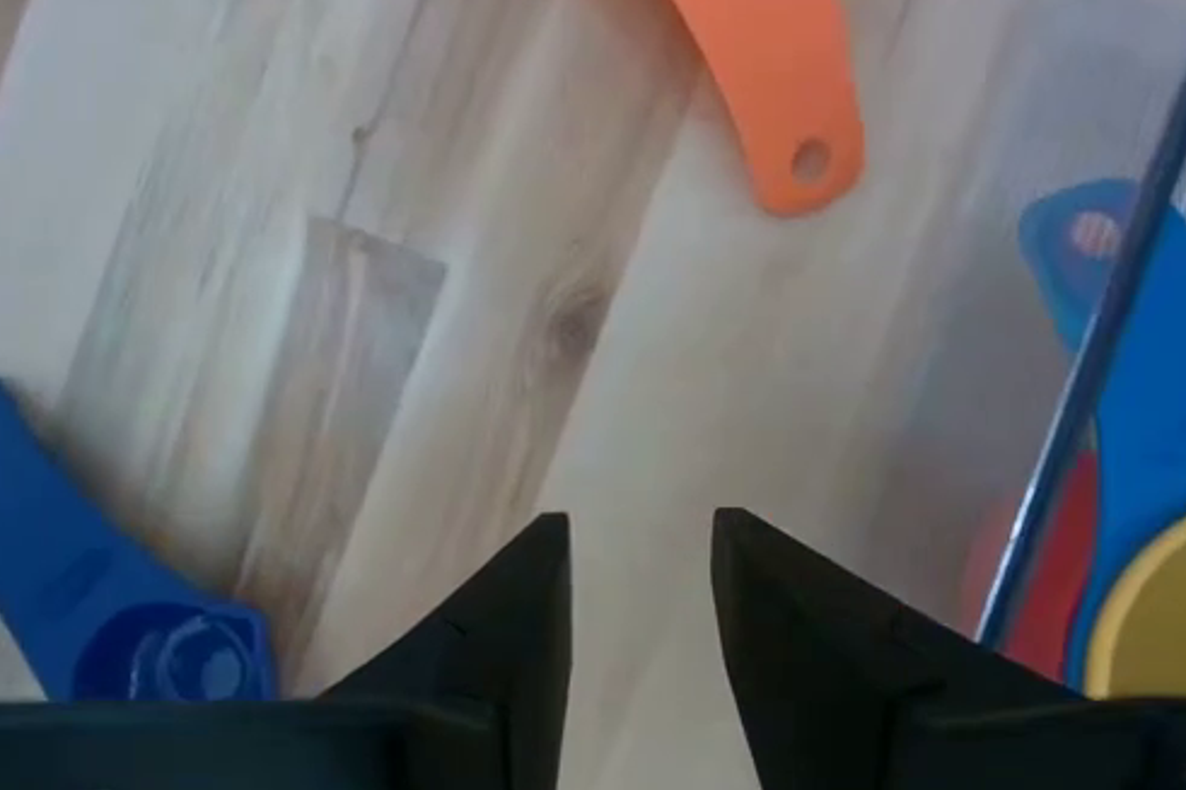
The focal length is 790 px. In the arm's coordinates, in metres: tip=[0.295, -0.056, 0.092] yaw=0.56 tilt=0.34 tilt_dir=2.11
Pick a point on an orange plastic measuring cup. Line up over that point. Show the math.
Orange plastic measuring cup: at (766, 76)
Spot straight below the gripper: (605, 479)
Offset right in the image: about 0.039 m
Offset up in the image: about 0.100 m
Image right, in the arm's axes = (cos(yaw), sin(yaw)) = (cos(0.56), sin(0.56)) = (0.847, 0.531)
Image up, in the arm's axes = (-sin(yaw), cos(yaw)) = (-0.531, 0.847)
Move = offset right * image right + offset up * image up = 0.039 * (0.847, 0.531) + 0.100 * (-0.531, 0.847) = (-0.020, 0.105) m
New position = tip + move = (0.295, -0.056) + (-0.020, 0.105) = (0.275, 0.049) m
Distance to move = sqrt((-0.020)^2 + 0.105^2) = 0.107 m
Already lined up (within 0.02 m)? 0.107 >= 0.02, so no
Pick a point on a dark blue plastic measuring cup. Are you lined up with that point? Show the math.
Dark blue plastic measuring cup: at (80, 600)
Spot straight below the gripper: (605, 479)
Offset right in the image: about -0.132 m
Offset up in the image: about -0.027 m
Image right, in the arm's axes = (cos(yaw), sin(yaw)) = (cos(0.56), sin(0.56)) = (0.847, 0.531)
Image up, in the arm's axes = (-sin(yaw), cos(yaw)) = (-0.531, 0.847)
Move = offset right * image right + offset up * image up = -0.132 * (0.847, 0.531) + (-0.027) * (-0.531, 0.847) = (-0.097, -0.093) m
New position = tip + move = (0.295, -0.056) + (-0.097, -0.093) = (0.198, -0.149) m
Distance to move = sqrt((-0.097)^2 + (-0.093)^2) = 0.134 m
Lined up (within 0.02 m)? 0.134 >= 0.02, so no
